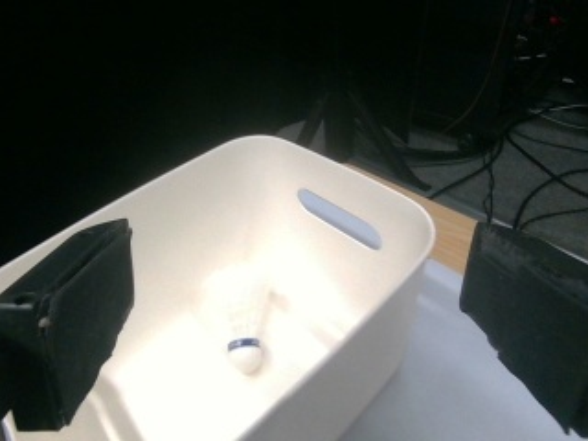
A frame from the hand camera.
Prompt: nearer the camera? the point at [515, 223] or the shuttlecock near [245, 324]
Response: the shuttlecock near [245, 324]

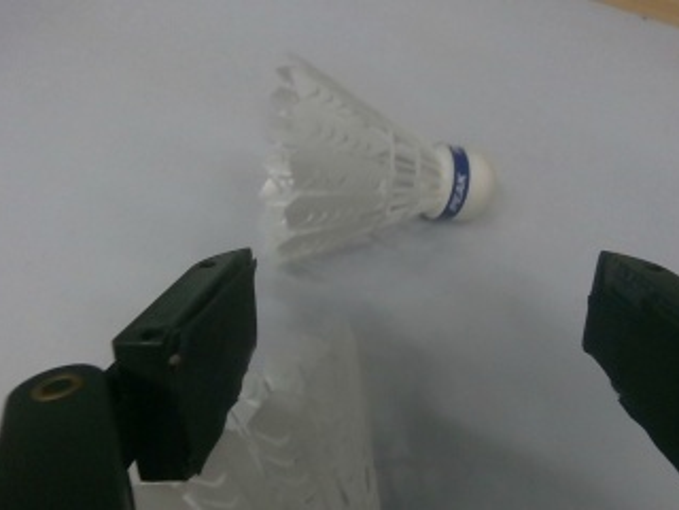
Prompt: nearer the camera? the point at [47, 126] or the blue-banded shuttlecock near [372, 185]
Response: the blue-banded shuttlecock near [372, 185]

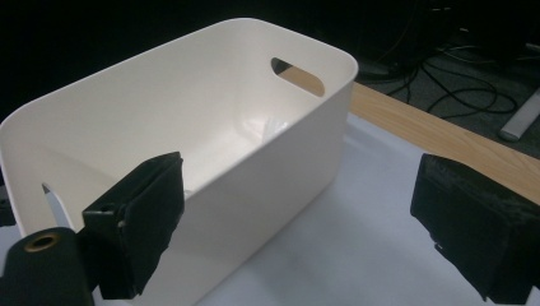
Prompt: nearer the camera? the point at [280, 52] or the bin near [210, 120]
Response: the point at [280, 52]

